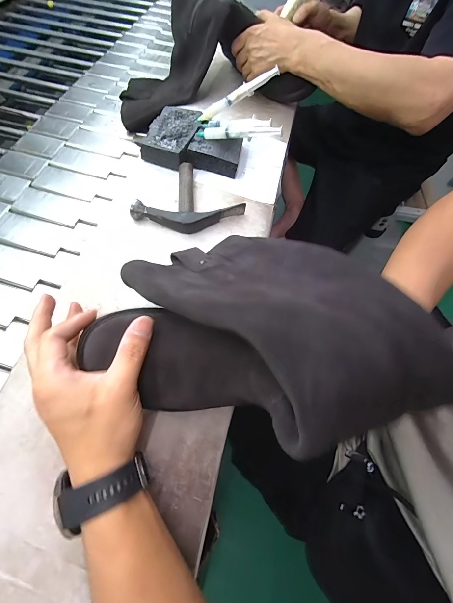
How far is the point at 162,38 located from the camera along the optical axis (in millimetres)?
789

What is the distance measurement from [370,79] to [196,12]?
0.349 m

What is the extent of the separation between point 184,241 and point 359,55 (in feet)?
1.351

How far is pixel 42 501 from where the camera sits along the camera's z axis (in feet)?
0.859

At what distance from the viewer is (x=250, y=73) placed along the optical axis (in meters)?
0.521

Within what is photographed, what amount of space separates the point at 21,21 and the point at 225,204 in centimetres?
100.8

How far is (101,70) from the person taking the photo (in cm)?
69.4

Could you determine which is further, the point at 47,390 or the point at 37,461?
the point at 37,461

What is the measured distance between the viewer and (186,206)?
1.332 ft

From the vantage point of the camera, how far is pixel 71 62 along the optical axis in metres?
0.691

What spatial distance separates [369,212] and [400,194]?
90mm

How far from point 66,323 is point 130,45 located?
0.944 m

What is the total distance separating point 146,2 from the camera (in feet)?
3.014

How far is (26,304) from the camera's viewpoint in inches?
15.45

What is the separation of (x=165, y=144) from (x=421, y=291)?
1.394 feet

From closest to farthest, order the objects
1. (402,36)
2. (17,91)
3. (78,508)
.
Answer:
1. (78,508)
2. (402,36)
3. (17,91)

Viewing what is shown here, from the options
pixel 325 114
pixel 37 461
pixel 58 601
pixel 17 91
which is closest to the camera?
pixel 58 601

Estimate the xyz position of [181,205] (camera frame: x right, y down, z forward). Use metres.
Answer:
(-0.070, -0.147, 0.406)

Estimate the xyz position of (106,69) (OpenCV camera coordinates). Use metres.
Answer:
(-0.333, -0.638, 0.700)

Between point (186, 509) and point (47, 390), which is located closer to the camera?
point (47, 390)

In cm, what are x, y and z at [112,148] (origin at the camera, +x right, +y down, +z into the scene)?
(-24.7, -32.9, 55.7)

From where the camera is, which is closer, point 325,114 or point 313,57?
point 313,57

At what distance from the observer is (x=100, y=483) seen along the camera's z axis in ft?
0.690
